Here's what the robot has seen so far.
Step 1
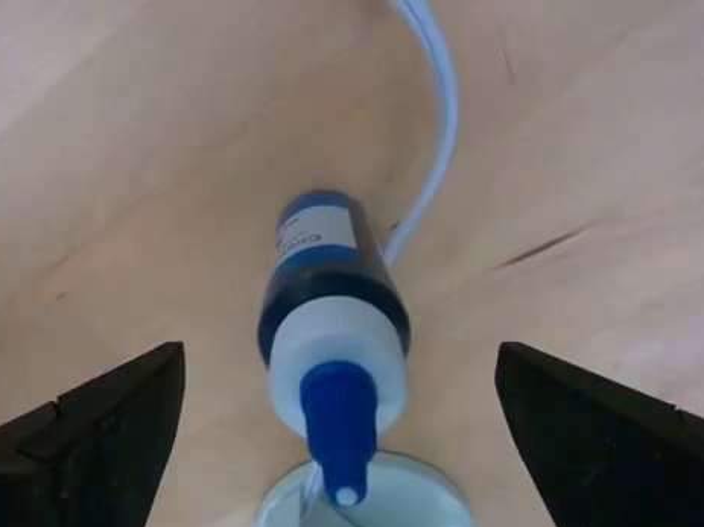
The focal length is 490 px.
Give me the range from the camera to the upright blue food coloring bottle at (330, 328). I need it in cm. 9.2
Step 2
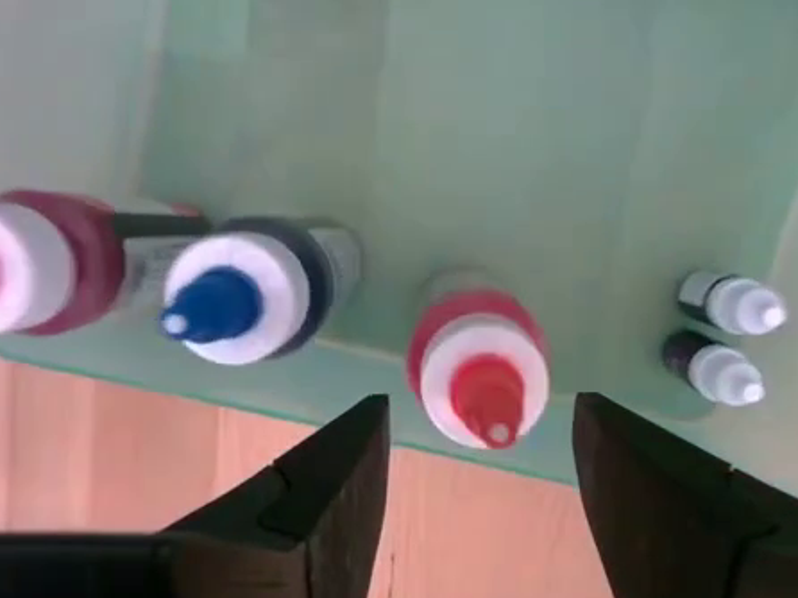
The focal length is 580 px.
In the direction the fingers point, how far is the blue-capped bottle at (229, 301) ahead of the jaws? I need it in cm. 0.6
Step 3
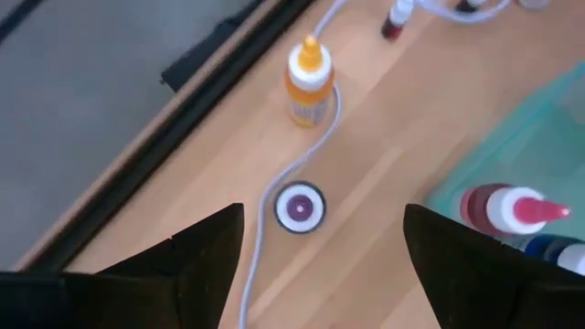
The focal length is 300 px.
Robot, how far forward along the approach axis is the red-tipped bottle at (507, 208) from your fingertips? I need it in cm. 5.5
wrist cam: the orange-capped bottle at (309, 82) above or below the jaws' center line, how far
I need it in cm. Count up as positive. 4.2
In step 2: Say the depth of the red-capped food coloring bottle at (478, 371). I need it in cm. 11.7
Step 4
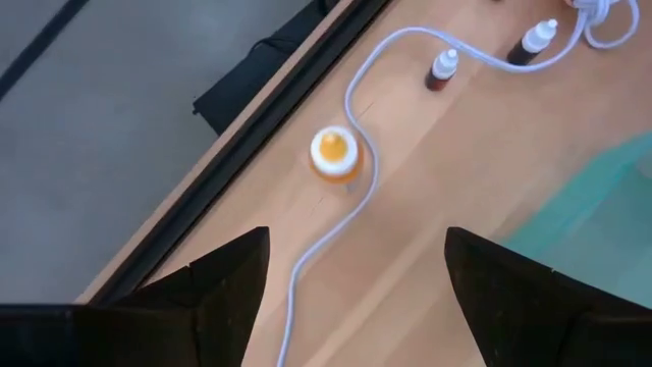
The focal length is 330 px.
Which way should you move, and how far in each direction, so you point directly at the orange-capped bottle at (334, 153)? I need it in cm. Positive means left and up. (0.7, 1.1)
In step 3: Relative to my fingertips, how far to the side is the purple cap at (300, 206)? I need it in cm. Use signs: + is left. 0.7
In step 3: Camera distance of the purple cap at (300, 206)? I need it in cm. 17.1
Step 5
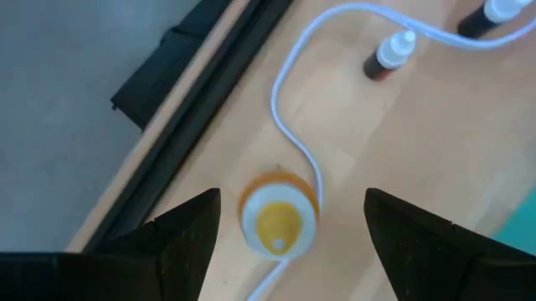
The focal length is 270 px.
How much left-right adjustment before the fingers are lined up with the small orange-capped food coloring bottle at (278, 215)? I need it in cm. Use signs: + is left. 0.7
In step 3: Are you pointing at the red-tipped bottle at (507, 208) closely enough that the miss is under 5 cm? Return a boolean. false
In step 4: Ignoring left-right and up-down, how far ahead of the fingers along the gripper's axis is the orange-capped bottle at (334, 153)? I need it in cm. 7.9
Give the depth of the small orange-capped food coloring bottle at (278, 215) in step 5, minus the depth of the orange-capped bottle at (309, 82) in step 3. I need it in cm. -9.5
